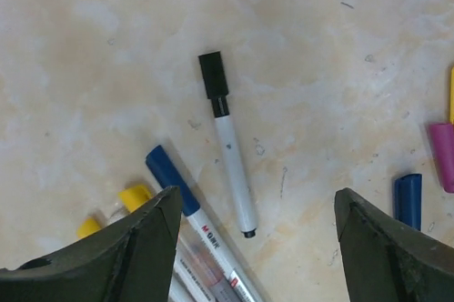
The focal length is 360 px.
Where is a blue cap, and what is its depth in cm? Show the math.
Pixel: (408, 186)
Edges: (393, 201), (420, 202)
Apparent span = √((420 − 393)² + (202 − 201)²) = 27 px
Actual span ≈ 1.5 cm
Depth = focal length × actual span ÷ apparent span = 360 × 1.5 ÷ 27 = 20.0 cm
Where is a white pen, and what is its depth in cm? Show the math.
Pixel: (211, 61)
Edges: (209, 54), (249, 238)
Apparent span = √((249 − 209)² + (238 − 54)²) = 188 px
Actual span ≈ 10.4 cm
Depth = focal length × actual span ÷ apparent span = 360 × 10.4 ÷ 188 = 19.9 cm
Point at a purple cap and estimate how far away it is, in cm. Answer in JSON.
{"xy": [441, 133], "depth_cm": 19.5}
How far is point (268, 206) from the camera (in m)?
0.210
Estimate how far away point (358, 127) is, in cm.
20.3
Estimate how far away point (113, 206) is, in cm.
20.7
